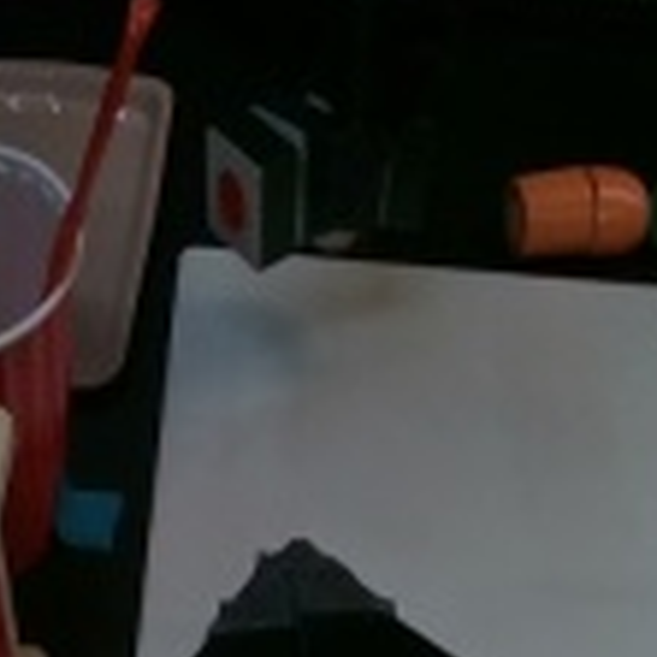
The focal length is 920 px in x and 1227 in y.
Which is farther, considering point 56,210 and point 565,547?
point 565,547

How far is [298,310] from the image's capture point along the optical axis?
46.3 cm

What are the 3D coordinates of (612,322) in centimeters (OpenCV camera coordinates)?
(14.4, -0.1, 47.8)

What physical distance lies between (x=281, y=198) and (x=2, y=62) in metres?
0.301

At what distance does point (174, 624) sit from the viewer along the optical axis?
1.144 ft

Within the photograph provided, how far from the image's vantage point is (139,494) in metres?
0.387

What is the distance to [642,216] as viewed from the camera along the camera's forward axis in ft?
1.661

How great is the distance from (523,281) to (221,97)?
207mm

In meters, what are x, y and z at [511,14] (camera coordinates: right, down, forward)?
(0.127, -0.162, 0.665)

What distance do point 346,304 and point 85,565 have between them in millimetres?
171

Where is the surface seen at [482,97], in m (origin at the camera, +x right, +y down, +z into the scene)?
(0.097, -0.109, 0.605)

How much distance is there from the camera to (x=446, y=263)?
503mm

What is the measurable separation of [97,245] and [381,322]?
0.151 metres

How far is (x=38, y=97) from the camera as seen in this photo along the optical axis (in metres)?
0.555

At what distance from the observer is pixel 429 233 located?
0.517m

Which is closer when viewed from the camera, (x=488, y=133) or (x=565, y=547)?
(x=565, y=547)

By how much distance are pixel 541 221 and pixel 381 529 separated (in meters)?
0.174

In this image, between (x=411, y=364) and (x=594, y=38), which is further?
(x=594, y=38)

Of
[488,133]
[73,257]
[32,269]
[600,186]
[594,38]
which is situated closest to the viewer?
[73,257]

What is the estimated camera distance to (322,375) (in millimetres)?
437

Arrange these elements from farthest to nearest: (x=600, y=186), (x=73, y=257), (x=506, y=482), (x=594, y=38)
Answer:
(x=594, y=38)
(x=600, y=186)
(x=506, y=482)
(x=73, y=257)

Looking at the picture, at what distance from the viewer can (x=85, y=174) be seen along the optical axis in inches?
11.54

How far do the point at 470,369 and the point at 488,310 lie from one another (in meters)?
0.037
